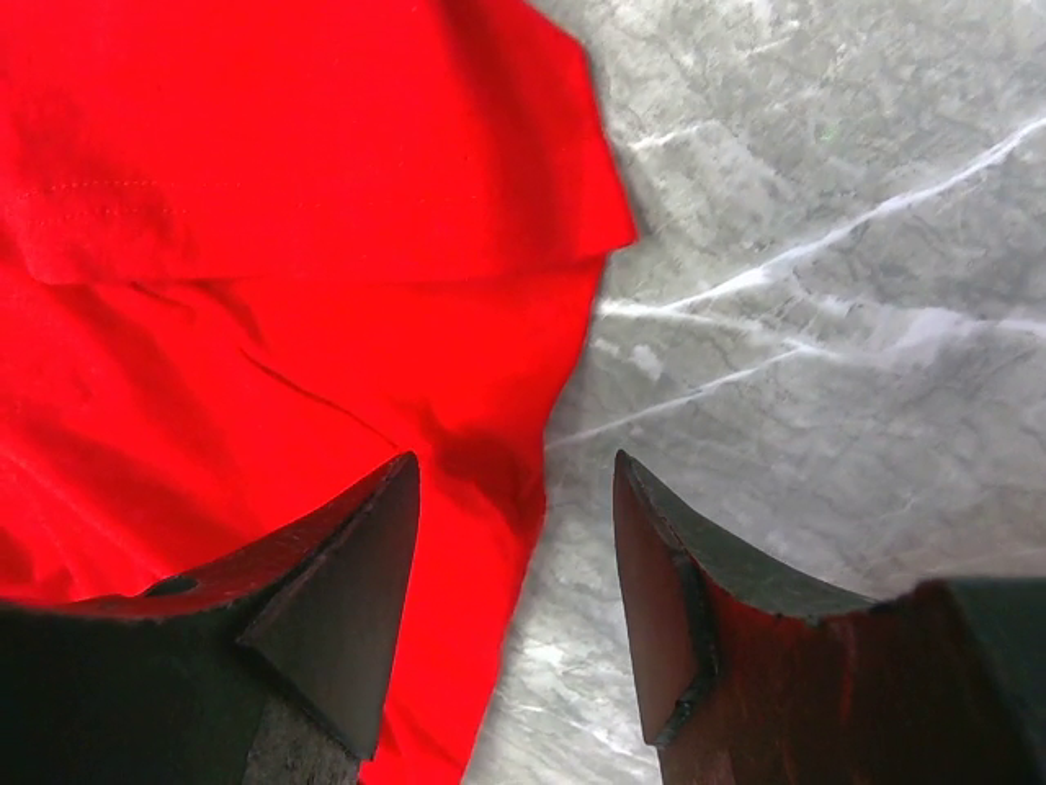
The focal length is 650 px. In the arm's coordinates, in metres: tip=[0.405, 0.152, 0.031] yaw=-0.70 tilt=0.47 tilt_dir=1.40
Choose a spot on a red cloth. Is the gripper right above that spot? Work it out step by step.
Red cloth: pixel (311, 229)
Going straight down, the gripper lands at: (525, 445)
Error right in the picture ~ -0.044 m
Error up in the picture ~ 0.053 m
Picture right, in the arm's axes = (cos(yaw), sin(yaw)) = (cos(-0.70), sin(-0.70)) = (0.765, -0.644)
Picture up, in the arm's axes = (-sin(yaw), cos(yaw)) = (0.644, 0.765)
Move = error right * picture right + error up * picture up = -0.044 * (0.765, -0.644) + 0.053 * (0.644, 0.765) = (0.000, 0.069) m
Target = tip + move = (0.405, 0.152) + (0.000, 0.069) = (0.405, 0.221) m
Distance to move = sqrt(0.000**2 + 0.069**2) = 0.069 m
Lined up (within 0.02 m)? 0.069 >= 0.02, so no
